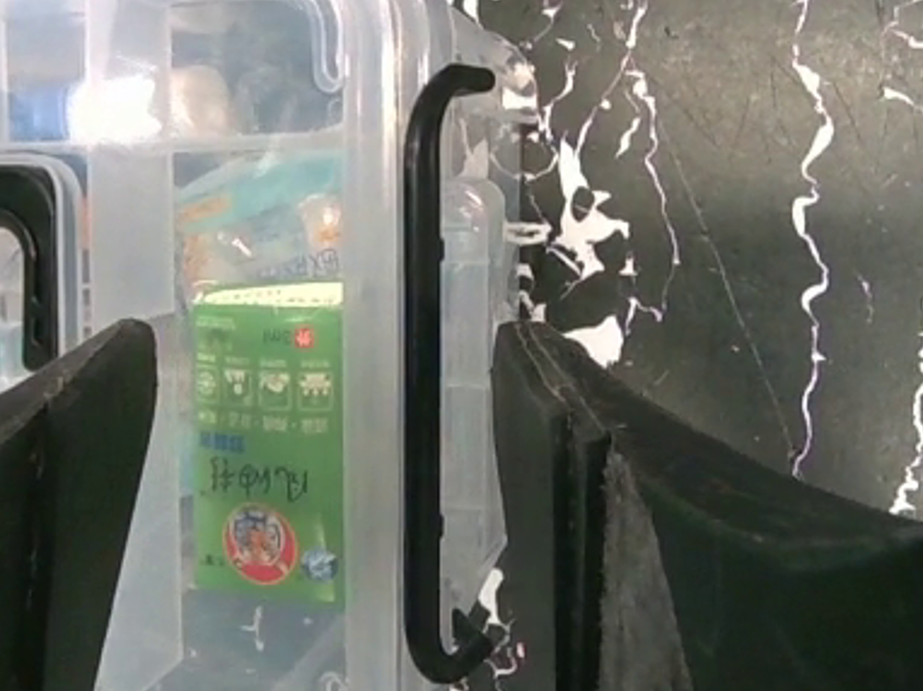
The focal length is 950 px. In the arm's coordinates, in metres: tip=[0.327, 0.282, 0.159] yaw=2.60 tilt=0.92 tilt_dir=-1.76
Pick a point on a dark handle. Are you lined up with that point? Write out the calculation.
Dark handle: at (445, 668)
Going straight down, the gripper lands at: (362, 326)
Gap right in the picture ≈ 0.014 m
Gap up in the picture ≈ -0.059 m
Picture right, in the arm's axes = (cos(yaw), sin(yaw)) = (cos(2.60), sin(2.60)) = (-0.857, 0.516)
Picture up, in the arm's axes = (-sin(yaw), cos(yaw)) = (-0.516, -0.857)
Move = gap right · picture right + gap up · picture up = 0.014 · (-0.857, 0.516) + (-0.059) · (-0.516, -0.857) = (0.018, 0.058) m
New position = tip + move = (0.327, 0.282) + (0.018, 0.058) = (0.345, 0.340) m
Distance to move = √(0.018² + 0.058²) = 0.061 m
Lined up (within 0.02 m)? 0.061 ≥ 0.02, so no
